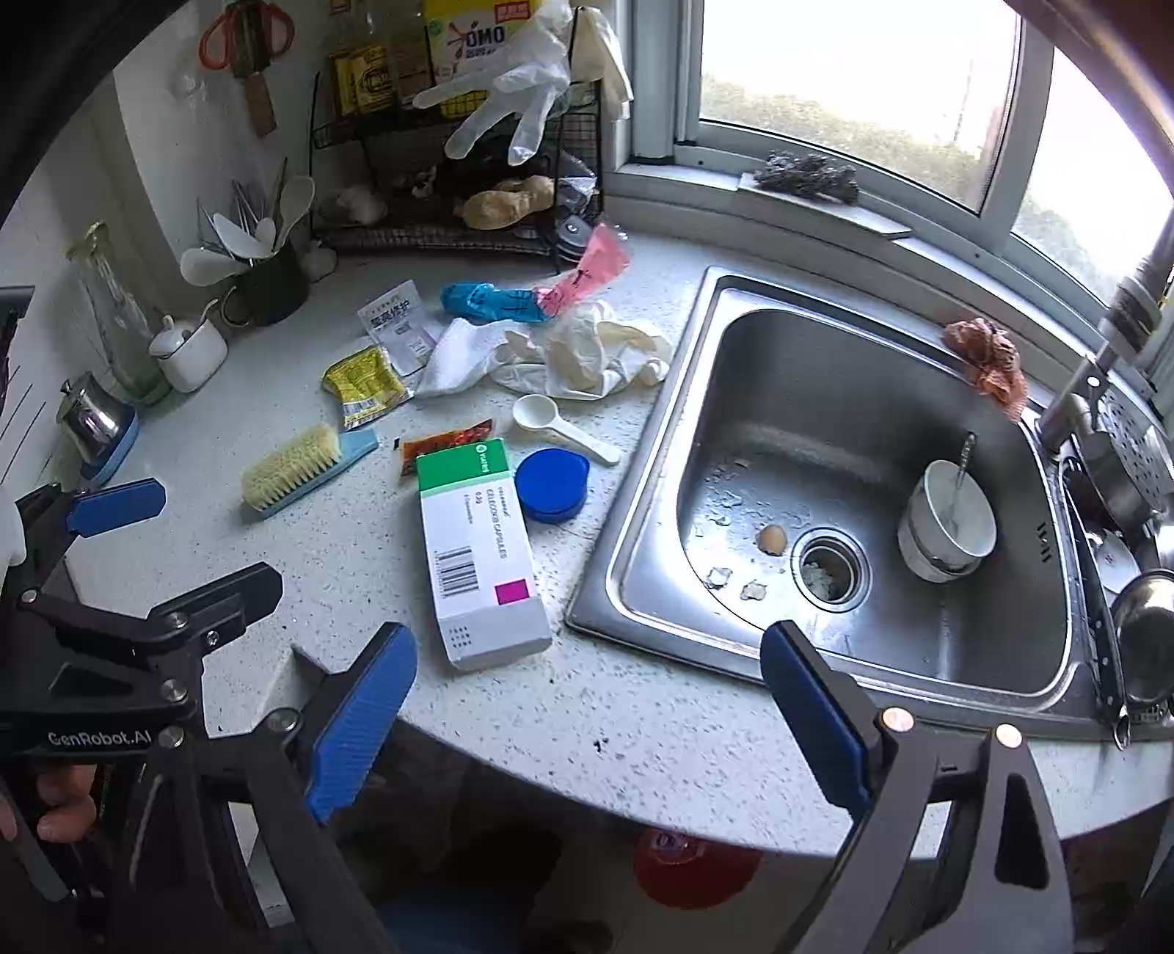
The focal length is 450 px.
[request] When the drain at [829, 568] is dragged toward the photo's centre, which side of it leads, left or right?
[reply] left
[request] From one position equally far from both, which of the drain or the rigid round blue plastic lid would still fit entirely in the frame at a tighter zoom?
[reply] the rigid round blue plastic lid
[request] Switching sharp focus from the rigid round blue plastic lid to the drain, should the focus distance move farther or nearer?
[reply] farther
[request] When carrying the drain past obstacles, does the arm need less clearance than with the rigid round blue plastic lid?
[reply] no
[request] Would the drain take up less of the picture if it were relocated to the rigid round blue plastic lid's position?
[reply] no
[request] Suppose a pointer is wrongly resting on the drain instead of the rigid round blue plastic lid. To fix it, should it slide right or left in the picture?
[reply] left
